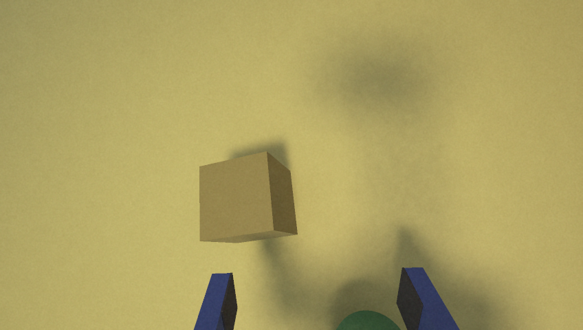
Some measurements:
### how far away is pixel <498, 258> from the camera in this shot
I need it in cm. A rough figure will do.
approximately 16 centimeters

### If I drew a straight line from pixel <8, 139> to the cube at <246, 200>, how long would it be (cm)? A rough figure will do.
approximately 35 centimeters

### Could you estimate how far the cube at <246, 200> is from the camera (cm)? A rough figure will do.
approximately 17 centimeters

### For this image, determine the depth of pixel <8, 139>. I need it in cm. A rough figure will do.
approximately 33 centimeters

